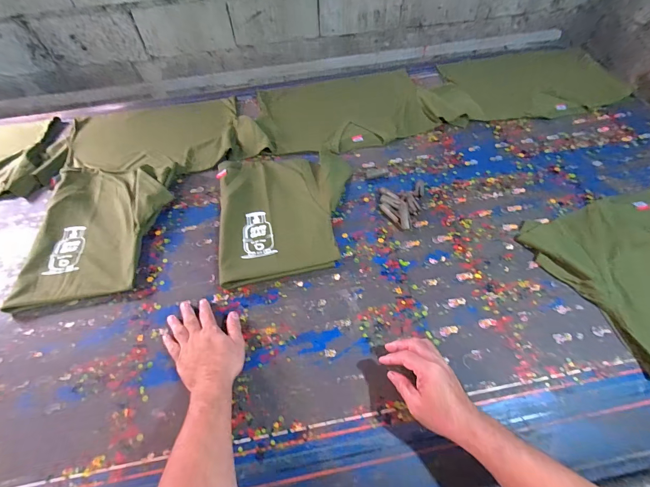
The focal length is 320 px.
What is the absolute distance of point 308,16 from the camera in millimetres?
1432

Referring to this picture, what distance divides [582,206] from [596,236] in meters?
0.10

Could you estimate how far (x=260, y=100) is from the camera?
3.456 ft

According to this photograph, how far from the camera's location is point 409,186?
2.627 feet

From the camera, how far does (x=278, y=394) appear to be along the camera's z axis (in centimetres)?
54.1

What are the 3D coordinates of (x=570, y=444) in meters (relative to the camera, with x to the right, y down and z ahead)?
(0.379, 0.311, 0.498)

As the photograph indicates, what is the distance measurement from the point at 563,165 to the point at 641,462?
0.64m

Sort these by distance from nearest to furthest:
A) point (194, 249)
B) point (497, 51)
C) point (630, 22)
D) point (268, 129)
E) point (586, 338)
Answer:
point (586, 338), point (194, 249), point (268, 129), point (497, 51), point (630, 22)

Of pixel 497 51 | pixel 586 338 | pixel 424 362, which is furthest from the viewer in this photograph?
pixel 497 51

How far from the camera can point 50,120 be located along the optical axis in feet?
3.34

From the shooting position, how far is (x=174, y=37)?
1405 millimetres

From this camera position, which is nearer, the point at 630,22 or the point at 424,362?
the point at 424,362

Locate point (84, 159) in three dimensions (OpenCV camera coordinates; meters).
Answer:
(-0.671, -0.234, 0.897)

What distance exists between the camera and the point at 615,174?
2.629ft

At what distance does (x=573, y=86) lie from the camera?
3.302 feet

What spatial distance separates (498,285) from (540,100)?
2.153 feet

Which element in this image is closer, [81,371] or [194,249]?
[81,371]

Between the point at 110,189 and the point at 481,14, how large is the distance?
1786mm

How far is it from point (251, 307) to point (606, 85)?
50.09 inches

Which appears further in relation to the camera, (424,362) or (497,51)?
(497,51)

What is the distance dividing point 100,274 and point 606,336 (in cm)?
97.8

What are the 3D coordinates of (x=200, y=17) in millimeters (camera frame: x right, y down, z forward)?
(-531, -966, 1376)

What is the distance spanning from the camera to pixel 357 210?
772 millimetres
